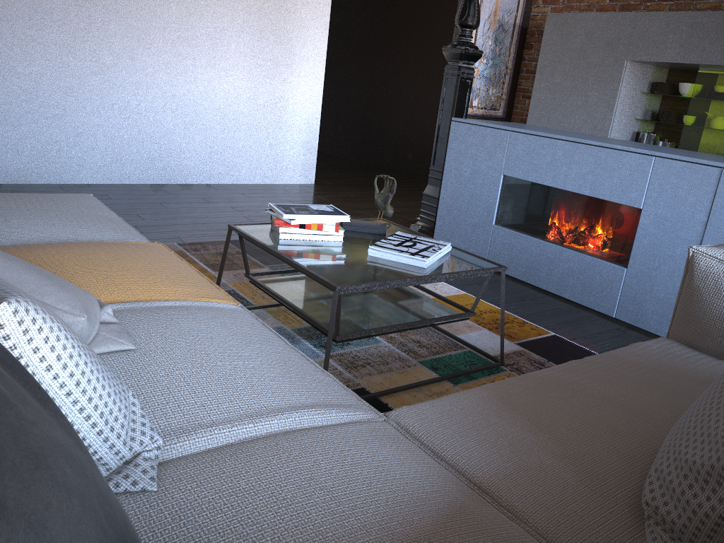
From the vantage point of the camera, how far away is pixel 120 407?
899 mm

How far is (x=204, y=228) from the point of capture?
393 cm

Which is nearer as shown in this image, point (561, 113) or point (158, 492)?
point (158, 492)

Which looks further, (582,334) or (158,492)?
(582,334)

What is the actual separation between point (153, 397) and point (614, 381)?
104 cm

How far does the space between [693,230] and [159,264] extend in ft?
7.46

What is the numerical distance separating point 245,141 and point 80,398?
4.87m

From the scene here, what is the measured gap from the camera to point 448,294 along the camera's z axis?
3.20 metres

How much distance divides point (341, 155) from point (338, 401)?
7.17m

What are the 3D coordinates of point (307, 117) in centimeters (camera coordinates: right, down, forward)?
(-50, -144, 574)

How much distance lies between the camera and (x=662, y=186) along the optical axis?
288cm

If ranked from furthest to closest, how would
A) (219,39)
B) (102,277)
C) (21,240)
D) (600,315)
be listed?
(219,39), (600,315), (21,240), (102,277)

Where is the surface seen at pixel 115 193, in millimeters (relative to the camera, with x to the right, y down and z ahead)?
(-1807, -603, 4598)

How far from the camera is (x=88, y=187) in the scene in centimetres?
467

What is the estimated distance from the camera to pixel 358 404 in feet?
4.24

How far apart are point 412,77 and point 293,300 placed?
5.25 metres

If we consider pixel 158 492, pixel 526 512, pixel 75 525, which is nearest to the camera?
pixel 75 525

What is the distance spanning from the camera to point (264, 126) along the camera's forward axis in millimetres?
5517

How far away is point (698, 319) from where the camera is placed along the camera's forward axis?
180 centimetres

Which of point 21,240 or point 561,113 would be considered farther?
point 561,113

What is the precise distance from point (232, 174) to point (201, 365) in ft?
14.5

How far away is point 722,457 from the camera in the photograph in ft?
2.68

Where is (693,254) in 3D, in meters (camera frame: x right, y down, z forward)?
(0.97, -0.06, 1.85)
